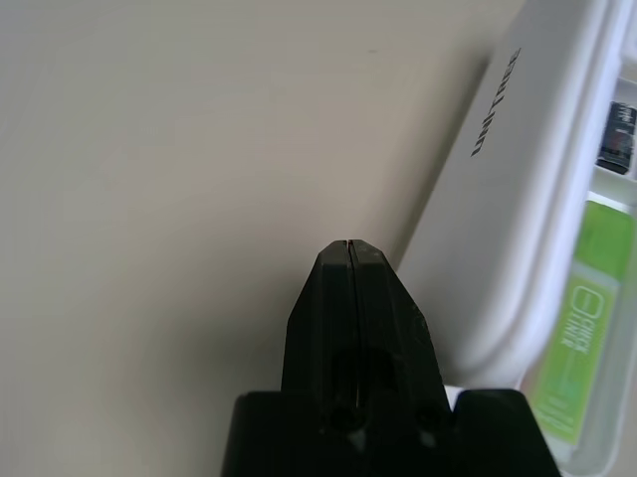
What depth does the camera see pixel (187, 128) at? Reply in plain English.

By my estimate, pixel (187, 128) is 19.8 cm from the camera.

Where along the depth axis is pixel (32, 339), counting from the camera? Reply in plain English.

Pixel (32, 339) is at a depth of 15.7 cm.

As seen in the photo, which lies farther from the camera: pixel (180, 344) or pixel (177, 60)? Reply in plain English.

Given pixel (180, 344) and pixel (177, 60), the farther one from the lens is pixel (177, 60).

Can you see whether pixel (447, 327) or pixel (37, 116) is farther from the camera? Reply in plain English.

Out of pixel (447, 327) and pixel (37, 116), the one further from the camera is pixel (37, 116).

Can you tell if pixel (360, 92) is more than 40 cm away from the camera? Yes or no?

No.

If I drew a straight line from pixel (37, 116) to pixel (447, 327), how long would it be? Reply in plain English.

Measured in 3D, the distance from pixel (37, 116) to pixel (447, 327) is 21.8 cm.

